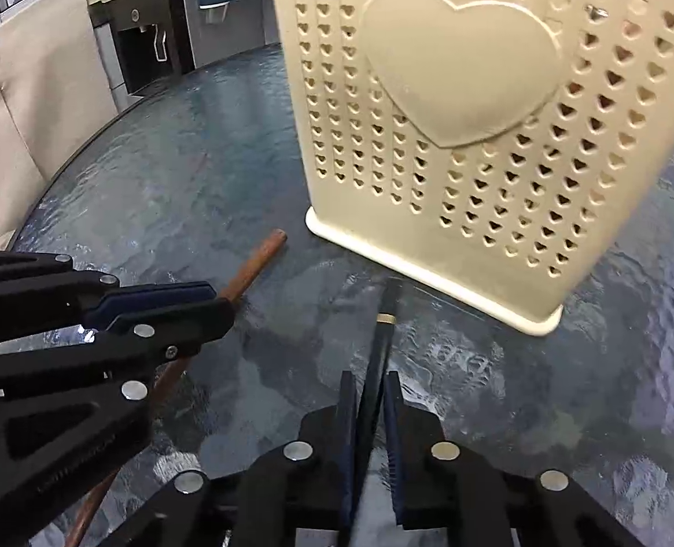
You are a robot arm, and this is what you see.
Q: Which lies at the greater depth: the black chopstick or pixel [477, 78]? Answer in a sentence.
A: The black chopstick is farther.
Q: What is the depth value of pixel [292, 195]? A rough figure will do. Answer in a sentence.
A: Pixel [292, 195] sits about 204 mm away.
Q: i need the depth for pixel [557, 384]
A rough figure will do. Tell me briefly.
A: Around 123 mm.
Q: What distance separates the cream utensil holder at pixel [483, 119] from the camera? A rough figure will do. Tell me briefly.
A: 89 mm from the camera.
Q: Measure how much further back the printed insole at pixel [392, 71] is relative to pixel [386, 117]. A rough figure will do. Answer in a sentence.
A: I don't see the printed insole anywhere in the frame.
